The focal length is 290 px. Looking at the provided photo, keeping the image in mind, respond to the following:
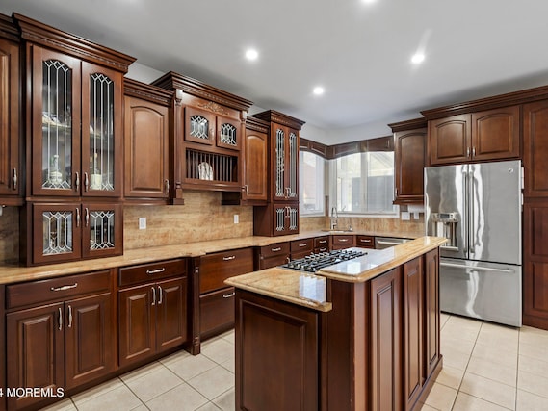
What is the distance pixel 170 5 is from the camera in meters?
2.16

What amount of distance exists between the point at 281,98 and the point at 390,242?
8.58 feet

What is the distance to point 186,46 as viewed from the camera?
2.71m

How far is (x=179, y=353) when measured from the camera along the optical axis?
2.81 metres

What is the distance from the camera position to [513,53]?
2.80m

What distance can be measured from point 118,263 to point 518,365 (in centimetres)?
353

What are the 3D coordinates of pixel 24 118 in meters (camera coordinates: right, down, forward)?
(-1.77, -0.61, 2.07)

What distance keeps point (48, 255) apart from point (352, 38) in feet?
9.93

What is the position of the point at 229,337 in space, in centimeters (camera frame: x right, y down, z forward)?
(-48, 144, 316)

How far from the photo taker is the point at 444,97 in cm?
395

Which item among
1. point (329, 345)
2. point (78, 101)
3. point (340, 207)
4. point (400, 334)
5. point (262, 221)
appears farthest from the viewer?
point (340, 207)

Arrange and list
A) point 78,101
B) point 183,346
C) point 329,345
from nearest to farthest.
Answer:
point 329,345
point 78,101
point 183,346

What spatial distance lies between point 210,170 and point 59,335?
2065 millimetres

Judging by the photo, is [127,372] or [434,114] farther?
[434,114]

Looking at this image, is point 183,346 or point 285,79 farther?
point 285,79

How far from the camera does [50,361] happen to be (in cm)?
202

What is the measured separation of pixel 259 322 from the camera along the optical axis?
1607mm

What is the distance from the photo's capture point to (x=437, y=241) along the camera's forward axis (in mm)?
2390

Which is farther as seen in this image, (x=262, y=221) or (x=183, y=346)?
(x=262, y=221)

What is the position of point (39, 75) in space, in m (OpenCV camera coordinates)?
(-1.70, -0.94, 2.11)

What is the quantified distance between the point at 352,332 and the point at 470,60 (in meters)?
3.11

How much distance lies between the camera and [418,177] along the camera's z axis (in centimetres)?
424

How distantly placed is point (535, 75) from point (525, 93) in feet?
0.91
